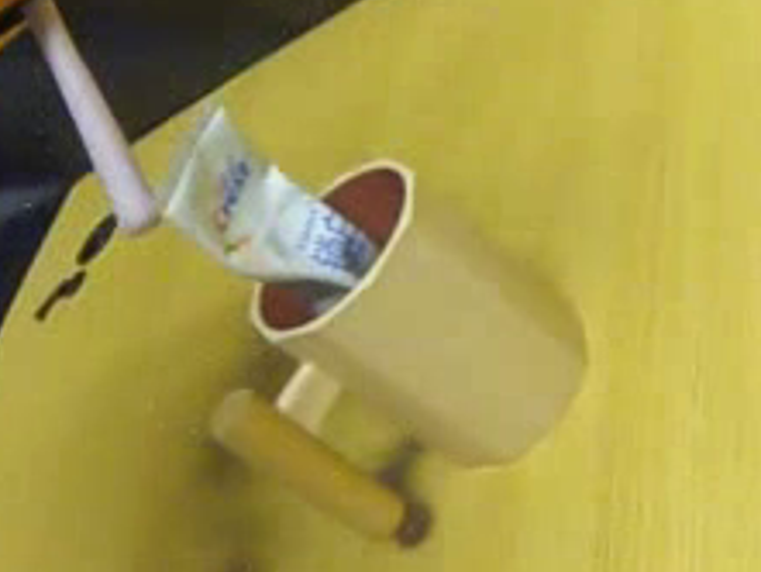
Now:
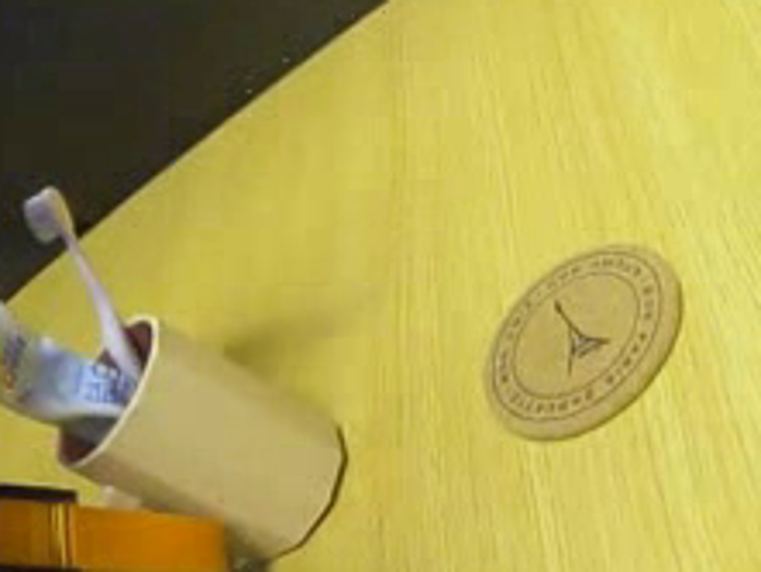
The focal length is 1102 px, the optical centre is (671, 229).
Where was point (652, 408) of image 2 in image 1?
out of view
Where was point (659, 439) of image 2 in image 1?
out of view
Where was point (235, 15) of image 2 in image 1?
out of view
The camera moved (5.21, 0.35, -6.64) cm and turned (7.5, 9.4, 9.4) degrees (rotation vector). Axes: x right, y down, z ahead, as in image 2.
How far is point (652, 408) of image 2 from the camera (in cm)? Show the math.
Same point in image 1: out of view, so can't triangulate
Depth by eye ≈ 35.8 cm
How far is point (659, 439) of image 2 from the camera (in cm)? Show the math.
Same point in image 1: out of view, so can't triangulate
Depth by eye ≈ 34.5 cm
